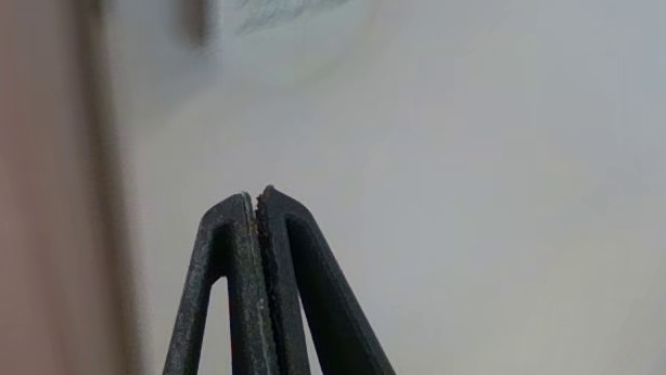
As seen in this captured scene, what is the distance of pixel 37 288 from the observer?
540 mm

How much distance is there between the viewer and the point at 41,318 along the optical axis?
557mm

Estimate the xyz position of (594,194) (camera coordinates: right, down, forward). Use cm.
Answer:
(22.5, 0.8, 68.0)

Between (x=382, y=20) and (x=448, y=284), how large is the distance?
29.5 cm

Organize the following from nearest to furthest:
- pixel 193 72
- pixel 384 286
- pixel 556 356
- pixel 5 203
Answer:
pixel 193 72 → pixel 5 203 → pixel 384 286 → pixel 556 356

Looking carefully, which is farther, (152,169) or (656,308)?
(656,308)

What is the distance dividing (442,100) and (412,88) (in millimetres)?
30

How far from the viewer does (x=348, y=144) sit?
485 millimetres

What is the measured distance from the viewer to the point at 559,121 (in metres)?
0.588

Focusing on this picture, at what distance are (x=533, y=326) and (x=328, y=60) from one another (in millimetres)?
487

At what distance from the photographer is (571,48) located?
0.543 meters

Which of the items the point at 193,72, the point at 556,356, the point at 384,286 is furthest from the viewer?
the point at 556,356

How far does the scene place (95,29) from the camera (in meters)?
0.366

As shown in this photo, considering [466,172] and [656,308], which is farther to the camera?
[656,308]

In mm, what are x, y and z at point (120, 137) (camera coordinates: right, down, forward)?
(-119, -29, 390)

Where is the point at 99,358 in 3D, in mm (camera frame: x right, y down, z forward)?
(-198, 146, 574)

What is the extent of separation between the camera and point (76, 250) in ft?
1.678

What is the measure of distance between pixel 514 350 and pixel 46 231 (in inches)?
20.66

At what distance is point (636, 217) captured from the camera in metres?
0.745

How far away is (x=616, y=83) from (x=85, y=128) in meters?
0.402

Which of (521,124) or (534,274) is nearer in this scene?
(521,124)

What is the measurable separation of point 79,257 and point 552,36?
369 mm

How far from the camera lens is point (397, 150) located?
51.3 centimetres
